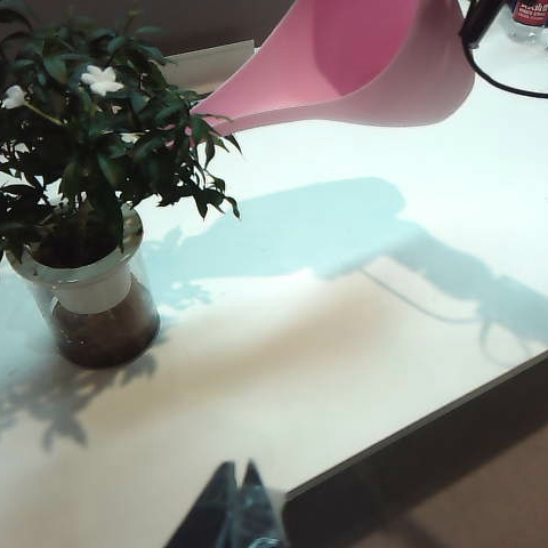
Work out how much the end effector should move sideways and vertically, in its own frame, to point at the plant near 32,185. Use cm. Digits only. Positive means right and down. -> -16.1, 3.4
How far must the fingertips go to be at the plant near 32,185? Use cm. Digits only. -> 30.7
